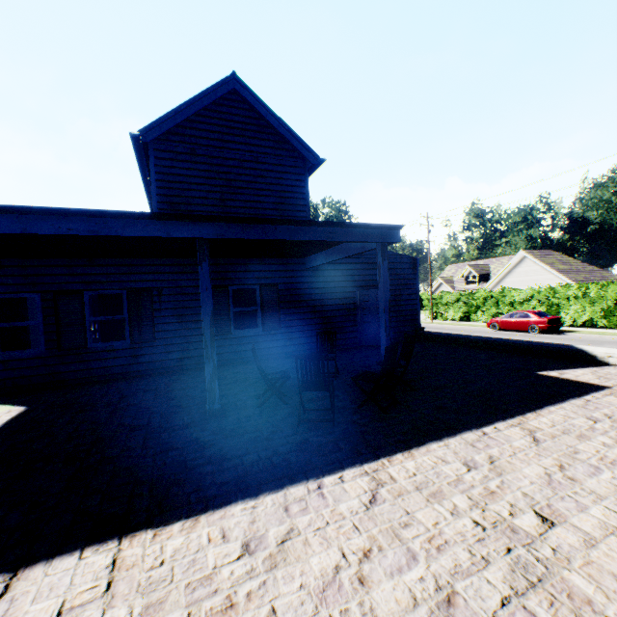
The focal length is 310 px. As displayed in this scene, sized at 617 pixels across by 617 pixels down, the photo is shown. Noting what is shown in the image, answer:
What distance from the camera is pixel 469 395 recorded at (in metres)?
5.78

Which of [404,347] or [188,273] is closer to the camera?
[404,347]

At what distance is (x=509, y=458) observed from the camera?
3.58 m

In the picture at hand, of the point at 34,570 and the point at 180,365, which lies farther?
the point at 180,365

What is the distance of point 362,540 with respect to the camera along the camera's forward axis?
2.51 metres

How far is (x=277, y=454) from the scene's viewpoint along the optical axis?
13.1 feet

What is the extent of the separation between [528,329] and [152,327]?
24.8 m

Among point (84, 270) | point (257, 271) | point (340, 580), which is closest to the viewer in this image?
point (340, 580)

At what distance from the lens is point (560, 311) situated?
2484cm

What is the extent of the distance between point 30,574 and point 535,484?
176 inches

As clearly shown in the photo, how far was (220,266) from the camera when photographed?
10180 mm

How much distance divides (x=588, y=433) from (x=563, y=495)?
1.74 meters

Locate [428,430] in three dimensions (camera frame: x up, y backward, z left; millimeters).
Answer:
(-1750, -4426, -1722)

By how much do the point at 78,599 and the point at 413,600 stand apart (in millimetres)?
2272

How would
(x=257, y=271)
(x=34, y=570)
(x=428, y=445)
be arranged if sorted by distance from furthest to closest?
(x=257, y=271), (x=428, y=445), (x=34, y=570)

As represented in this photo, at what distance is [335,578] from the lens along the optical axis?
2.18 meters

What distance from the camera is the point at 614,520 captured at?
2562 mm

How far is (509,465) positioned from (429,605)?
2107 millimetres

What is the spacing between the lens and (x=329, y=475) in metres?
3.44

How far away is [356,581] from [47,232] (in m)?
5.46

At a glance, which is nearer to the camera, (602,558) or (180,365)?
(602,558)

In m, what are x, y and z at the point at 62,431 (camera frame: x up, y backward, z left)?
(-2.07, -5.18, 4.14)

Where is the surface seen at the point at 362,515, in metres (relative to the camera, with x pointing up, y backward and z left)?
(-1.87, -2.79, -0.49)
